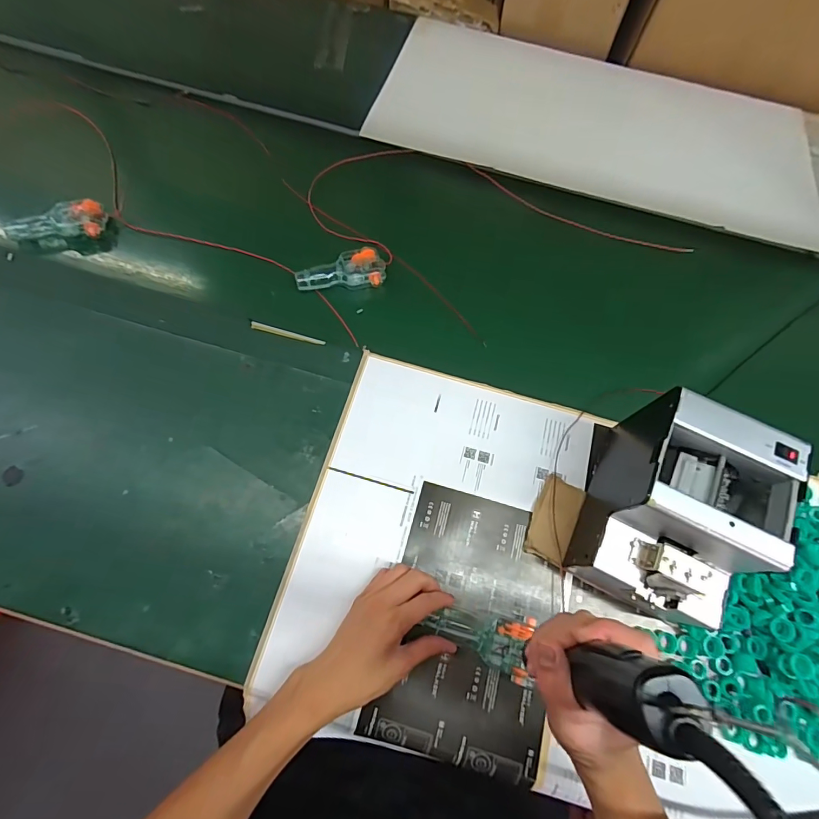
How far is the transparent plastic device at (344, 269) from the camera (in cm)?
60.8
